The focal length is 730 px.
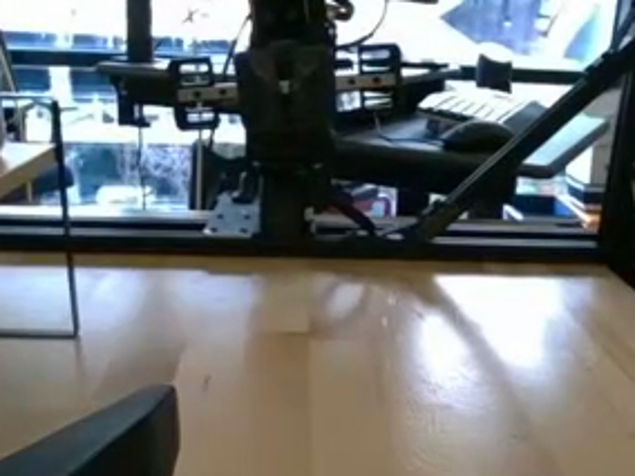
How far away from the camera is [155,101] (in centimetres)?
58.7

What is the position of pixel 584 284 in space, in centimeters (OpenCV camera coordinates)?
(26.6, 4.7, 70.5)

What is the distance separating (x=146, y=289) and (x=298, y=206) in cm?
18.9

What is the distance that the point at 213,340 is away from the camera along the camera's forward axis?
0.558 m

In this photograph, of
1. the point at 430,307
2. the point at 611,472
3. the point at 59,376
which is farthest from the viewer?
the point at 430,307

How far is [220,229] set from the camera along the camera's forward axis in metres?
0.776

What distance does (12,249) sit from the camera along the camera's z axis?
0.753 m

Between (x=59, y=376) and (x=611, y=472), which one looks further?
(x=59, y=376)

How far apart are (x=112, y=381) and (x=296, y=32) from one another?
31.1 cm

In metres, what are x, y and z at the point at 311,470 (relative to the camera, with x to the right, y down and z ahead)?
(-0.003, 0.130, 0.397)

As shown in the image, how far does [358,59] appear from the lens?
0.593 metres

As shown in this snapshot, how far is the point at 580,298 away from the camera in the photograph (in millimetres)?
669

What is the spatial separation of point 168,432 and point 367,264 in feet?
2.107

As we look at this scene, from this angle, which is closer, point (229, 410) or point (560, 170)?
point (229, 410)

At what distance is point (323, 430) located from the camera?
1.430 feet

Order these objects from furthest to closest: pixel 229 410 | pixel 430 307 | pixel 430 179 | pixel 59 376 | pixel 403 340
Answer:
pixel 430 179 → pixel 430 307 → pixel 403 340 → pixel 59 376 → pixel 229 410

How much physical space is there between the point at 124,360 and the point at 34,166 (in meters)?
0.147

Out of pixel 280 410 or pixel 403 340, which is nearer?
pixel 280 410

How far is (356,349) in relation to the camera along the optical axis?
1.793 feet

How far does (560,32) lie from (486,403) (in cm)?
327.3

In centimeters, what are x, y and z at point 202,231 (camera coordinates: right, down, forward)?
(-12.3, -0.6, 78.9)

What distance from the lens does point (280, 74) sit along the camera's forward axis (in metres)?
0.557

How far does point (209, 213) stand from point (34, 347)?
1.095ft
